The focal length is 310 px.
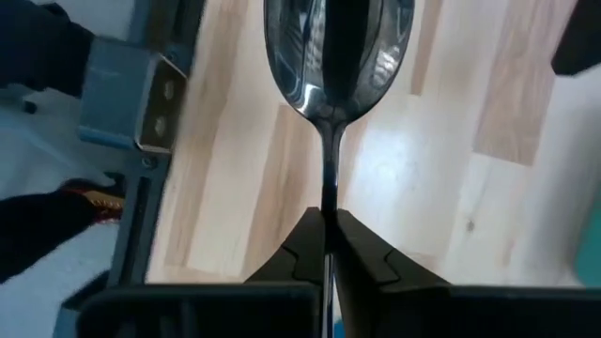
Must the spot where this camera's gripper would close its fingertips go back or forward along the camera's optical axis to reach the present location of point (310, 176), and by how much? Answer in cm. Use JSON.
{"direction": "forward", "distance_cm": 8.0}

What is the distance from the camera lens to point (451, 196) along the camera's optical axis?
7.91 inches

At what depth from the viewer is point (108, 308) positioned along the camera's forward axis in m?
0.034

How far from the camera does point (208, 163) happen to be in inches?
7.13

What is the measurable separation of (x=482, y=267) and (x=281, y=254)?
192mm

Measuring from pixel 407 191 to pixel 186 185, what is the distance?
0.450 ft

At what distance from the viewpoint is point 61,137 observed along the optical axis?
90.3cm

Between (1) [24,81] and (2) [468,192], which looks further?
(1) [24,81]

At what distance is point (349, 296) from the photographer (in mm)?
75

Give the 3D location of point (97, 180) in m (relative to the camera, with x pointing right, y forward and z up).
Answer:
(-0.575, 0.858, -0.026)

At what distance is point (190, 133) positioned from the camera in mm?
179

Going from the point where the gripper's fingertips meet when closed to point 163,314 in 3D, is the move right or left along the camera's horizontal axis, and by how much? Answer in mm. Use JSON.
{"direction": "left", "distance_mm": 26}

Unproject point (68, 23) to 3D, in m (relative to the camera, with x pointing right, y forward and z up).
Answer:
(-0.358, 0.467, 0.229)

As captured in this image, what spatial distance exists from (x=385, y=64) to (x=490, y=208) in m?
0.159

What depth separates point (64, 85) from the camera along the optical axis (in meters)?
0.522

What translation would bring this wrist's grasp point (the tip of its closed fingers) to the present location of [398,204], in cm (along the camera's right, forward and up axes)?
(5.2, 8.8, -0.3)

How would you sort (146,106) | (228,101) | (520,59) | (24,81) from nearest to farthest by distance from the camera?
(146,106), (228,101), (520,59), (24,81)

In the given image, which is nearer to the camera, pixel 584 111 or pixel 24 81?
pixel 584 111

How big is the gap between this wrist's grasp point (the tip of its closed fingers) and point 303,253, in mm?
39

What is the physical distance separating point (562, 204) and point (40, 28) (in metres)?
0.636

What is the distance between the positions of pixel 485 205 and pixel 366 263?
176mm

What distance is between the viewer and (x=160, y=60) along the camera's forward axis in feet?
0.435

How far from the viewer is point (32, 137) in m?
0.828

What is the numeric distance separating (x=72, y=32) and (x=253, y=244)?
1.663ft

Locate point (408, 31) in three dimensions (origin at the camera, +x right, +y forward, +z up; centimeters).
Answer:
(3.4, 9.5, 4.4)

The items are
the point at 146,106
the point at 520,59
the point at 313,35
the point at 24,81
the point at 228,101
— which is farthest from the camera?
the point at 24,81

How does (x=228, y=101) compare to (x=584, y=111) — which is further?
(x=584, y=111)
